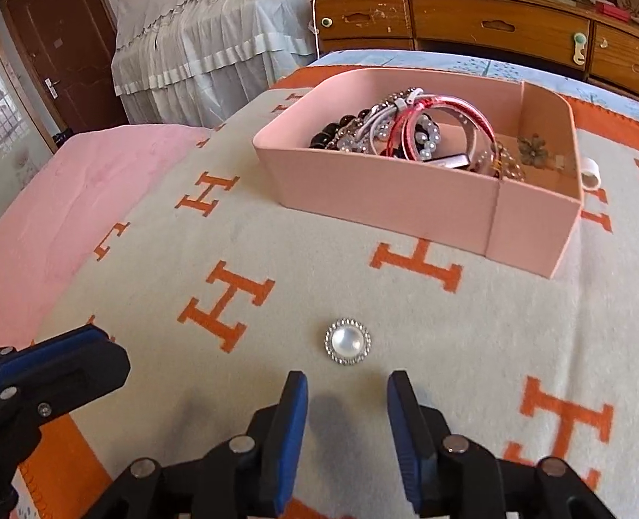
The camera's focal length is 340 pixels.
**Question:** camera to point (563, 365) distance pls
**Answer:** 10.7 cm

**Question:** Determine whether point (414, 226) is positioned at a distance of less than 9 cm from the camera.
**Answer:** no

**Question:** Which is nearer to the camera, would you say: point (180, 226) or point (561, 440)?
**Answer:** point (561, 440)

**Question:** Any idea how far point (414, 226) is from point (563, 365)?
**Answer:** 9.9 cm

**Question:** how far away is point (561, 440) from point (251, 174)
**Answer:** 25.5 cm

